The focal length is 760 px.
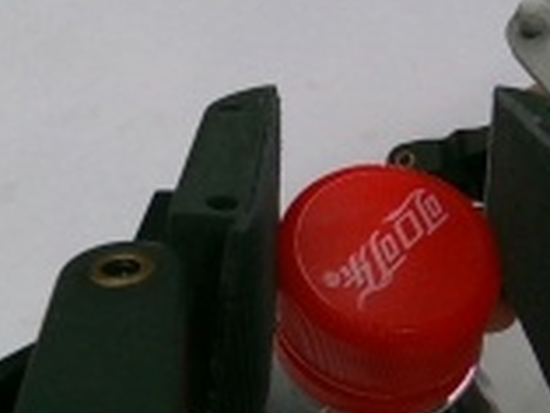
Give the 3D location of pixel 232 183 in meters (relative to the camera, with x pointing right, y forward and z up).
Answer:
(-0.004, 0.084, 0.003)

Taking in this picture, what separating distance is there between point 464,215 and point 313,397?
0.112 ft

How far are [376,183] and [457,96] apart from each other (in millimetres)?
297

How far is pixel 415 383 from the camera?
4.03 inches

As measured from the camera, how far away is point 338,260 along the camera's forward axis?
0.105 m

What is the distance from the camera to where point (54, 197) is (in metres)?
0.342

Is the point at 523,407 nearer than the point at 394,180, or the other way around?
the point at 394,180

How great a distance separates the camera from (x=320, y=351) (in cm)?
10.3

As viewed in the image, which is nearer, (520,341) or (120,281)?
(120,281)

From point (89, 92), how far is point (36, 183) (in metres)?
0.058

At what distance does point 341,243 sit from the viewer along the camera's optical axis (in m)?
0.106

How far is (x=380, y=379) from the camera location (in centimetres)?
10.2

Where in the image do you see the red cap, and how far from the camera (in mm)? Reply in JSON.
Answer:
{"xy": [387, 285], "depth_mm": 102}

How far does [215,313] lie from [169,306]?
0.013 meters

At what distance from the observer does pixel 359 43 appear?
0.410m

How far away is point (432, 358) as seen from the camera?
0.100m

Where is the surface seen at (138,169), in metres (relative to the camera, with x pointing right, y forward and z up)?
(-0.062, 0.353, 0.017)

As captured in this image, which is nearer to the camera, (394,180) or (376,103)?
(394,180)
